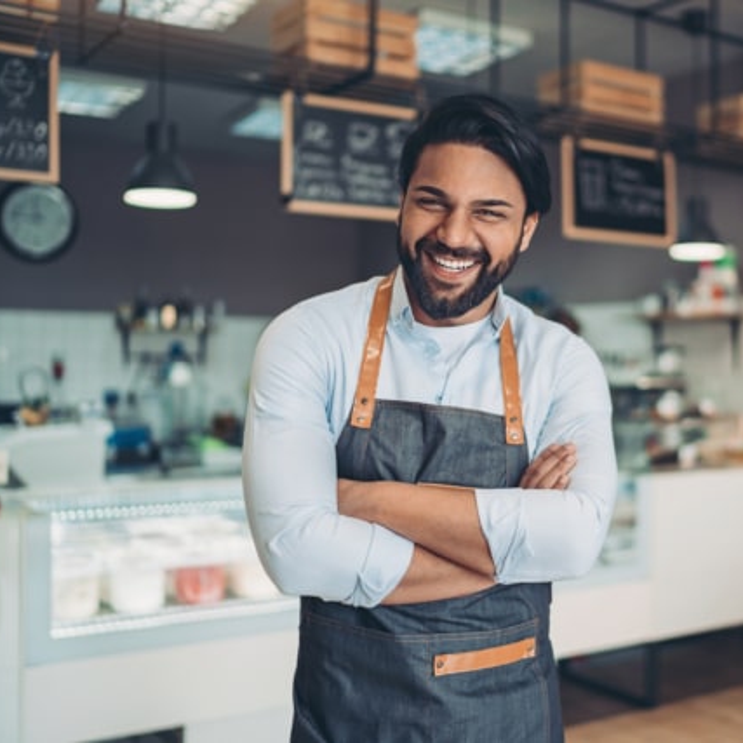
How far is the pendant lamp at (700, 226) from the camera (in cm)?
460.5
